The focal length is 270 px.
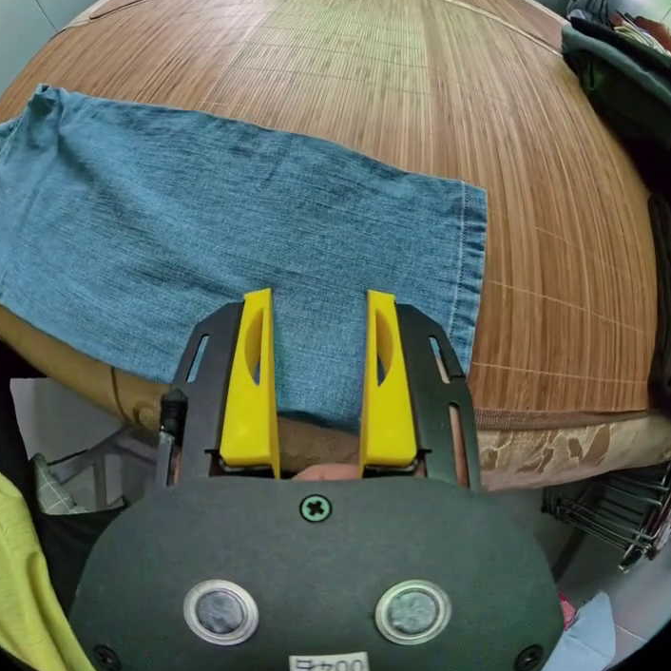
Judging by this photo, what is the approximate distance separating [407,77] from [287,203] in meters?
0.225

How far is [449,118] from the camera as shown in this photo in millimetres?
207

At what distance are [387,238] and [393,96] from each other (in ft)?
0.567

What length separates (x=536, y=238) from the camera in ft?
0.685

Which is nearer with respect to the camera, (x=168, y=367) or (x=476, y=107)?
(x=168, y=367)

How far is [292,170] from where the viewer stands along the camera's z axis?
0.604ft

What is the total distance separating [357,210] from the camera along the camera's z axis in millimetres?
189

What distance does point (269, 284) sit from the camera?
18.2 centimetres

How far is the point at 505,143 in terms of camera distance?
21.3cm

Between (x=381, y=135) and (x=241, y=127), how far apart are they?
128 mm

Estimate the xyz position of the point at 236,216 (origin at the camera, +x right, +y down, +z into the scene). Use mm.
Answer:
(-76, -91, 184)

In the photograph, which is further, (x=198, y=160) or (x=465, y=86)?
(x=465, y=86)

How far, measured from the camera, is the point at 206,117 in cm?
17.7

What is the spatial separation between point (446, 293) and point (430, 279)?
0.051ft

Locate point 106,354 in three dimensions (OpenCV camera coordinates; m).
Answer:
(-0.179, 0.020, 0.164)

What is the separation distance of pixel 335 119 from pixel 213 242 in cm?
16.1

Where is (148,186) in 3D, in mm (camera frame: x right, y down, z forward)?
(-163, -127, 174)

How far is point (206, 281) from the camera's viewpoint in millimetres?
178

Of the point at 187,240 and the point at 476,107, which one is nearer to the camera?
the point at 187,240

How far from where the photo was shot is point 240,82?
189mm

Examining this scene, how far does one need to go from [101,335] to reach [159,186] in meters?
0.136
